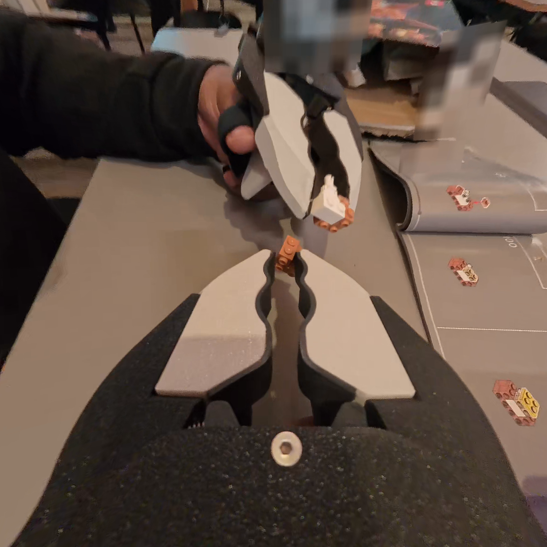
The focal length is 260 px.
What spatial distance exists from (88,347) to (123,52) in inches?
131.75

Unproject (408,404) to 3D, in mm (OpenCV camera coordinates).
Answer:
(33, 32, 60)

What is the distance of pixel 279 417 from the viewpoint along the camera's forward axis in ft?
0.51

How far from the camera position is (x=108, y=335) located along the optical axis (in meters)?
0.18

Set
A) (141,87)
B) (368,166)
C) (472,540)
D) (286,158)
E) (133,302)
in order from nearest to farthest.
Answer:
(472,540)
(286,158)
(133,302)
(141,87)
(368,166)

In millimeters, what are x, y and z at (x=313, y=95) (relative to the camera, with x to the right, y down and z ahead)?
(28, -124, 177)

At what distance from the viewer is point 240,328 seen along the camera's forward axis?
0.08 meters

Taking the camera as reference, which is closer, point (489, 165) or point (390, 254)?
point (390, 254)

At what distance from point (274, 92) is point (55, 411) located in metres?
0.23

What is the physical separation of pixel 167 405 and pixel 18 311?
0.21 metres

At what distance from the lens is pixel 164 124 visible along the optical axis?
25.3 cm

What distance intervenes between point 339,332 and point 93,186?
0.974 ft

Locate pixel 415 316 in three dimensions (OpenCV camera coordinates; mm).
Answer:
(108, 33, 190)

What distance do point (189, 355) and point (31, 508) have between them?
148 millimetres

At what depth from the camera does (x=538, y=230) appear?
21.4 centimetres

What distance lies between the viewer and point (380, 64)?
17.52 inches

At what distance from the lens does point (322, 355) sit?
0.07 m

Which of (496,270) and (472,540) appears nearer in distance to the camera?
(472,540)

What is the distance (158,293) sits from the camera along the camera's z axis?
20.2 cm

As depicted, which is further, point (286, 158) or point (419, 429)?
point (286, 158)

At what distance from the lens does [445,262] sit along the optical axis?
0.21 meters

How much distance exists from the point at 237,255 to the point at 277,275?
4.0 cm

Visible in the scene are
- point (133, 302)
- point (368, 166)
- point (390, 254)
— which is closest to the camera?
point (133, 302)
